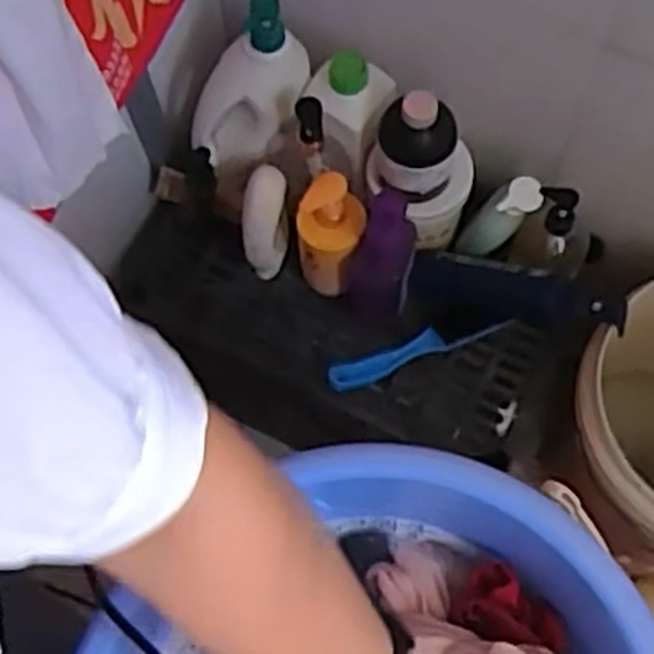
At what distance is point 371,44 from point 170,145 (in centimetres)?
26.4

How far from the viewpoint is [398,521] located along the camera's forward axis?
610mm

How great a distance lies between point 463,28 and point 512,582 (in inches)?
23.68

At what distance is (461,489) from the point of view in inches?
21.24

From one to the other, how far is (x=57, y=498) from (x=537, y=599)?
14.67 inches

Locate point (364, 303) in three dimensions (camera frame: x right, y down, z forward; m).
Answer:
(0.045, -0.028, 1.115)

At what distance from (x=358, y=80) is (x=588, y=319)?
0.35m

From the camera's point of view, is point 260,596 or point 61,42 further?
point 61,42

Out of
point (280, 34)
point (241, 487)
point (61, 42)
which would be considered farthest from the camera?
point (280, 34)

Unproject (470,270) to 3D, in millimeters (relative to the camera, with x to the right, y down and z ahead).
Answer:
(159, -63, 1042)

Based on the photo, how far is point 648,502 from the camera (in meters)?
0.96

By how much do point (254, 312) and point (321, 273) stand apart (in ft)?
0.52

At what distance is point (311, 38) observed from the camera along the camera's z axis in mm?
1037

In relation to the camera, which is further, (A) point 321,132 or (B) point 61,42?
(A) point 321,132

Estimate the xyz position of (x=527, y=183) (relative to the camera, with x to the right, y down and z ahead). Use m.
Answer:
(0.206, -0.148, 0.967)

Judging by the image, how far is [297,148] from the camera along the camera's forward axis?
1.02 meters

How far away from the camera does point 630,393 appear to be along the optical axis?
1270mm

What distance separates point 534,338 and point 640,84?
0.29 meters

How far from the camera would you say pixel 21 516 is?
0.29 m

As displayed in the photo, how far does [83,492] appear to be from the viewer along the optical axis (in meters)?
0.30

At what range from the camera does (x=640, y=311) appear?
3.727 ft

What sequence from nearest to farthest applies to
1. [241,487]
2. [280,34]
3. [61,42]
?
[241,487]
[61,42]
[280,34]

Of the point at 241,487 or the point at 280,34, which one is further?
the point at 280,34
